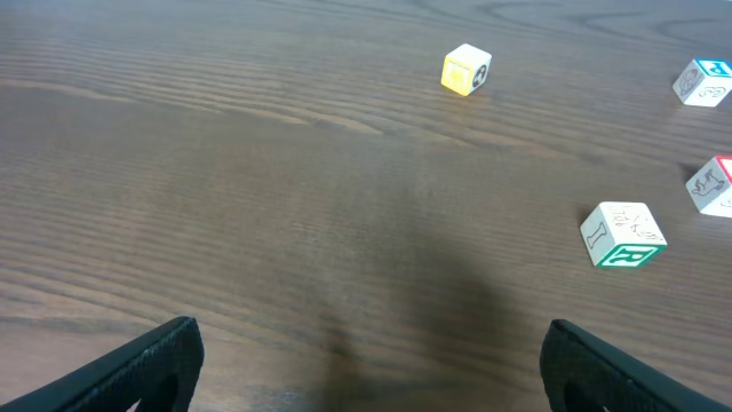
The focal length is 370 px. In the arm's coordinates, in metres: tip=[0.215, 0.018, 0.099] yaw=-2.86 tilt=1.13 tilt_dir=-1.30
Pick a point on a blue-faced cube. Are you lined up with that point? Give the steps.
Blue-faced cube: pixel (702, 85)
Spot straight below the gripper: below the picture
Gap right in the picture ≈ 0.300 m
Gap up in the picture ≈ 0.258 m
Picture right, in the arm's axes = (cos(yaw), sin(yaw)) = (cos(-2.86), sin(-2.86)) = (-0.961, -0.278)
Picture up, in the arm's axes = (-sin(yaw), cos(yaw)) = (0.278, -0.961)
Move = gap right · picture right + gap up · picture up = 0.300 · (-0.961, -0.278) + 0.258 · (0.278, -0.961) = (-0.217, -0.331) m
Target = tip + move = (0.215, 0.018) + (-0.217, -0.331) = (-0.002, -0.313) m
Length of the move = √((-0.217)² + (-0.331)²) = 0.396 m
Lined up (within 0.02 m)? 0.396 ≥ 0.02, so no
